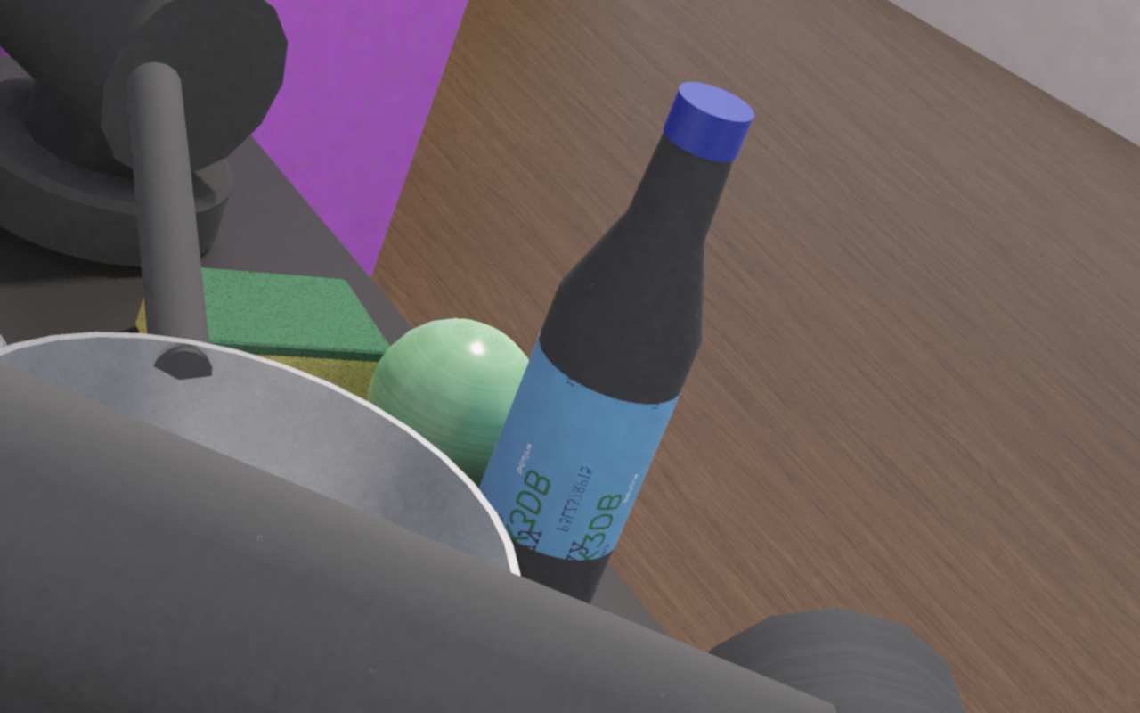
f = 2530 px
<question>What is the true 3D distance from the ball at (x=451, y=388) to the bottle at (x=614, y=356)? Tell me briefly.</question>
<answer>111 millimetres</answer>
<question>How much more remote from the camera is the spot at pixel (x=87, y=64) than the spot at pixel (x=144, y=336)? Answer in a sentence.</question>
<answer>The spot at pixel (x=87, y=64) is farther by 226 millimetres.</answer>
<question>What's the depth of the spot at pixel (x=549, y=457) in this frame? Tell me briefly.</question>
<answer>About 983 millimetres from the camera.</answer>
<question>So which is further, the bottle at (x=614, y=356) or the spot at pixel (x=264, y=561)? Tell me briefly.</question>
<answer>The bottle at (x=614, y=356), I'd say.</answer>
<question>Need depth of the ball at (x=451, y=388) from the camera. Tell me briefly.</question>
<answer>Approximately 1047 millimetres.</answer>
